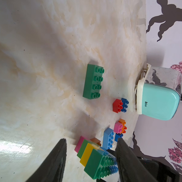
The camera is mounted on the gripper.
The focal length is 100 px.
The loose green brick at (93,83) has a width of 0.034 m.
